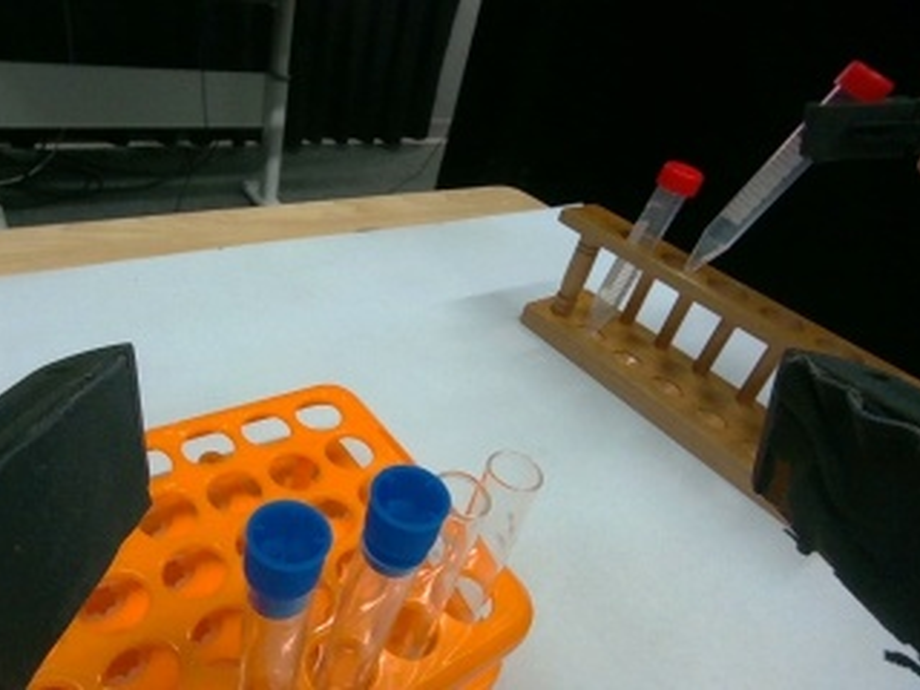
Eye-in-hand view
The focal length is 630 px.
The wooden test-tube rack appears at a camera distance of 36.3 centimeters.
Side to side, the width of the blue cap @ x=286, y=524 is about 1.4 centimeters.
The estimated length of the blue cap @ x=286, y=524 is 2.2 centimeters.
Looking through the camera, the blue cap @ x=286, y=524 is about 12.0 centimeters away.
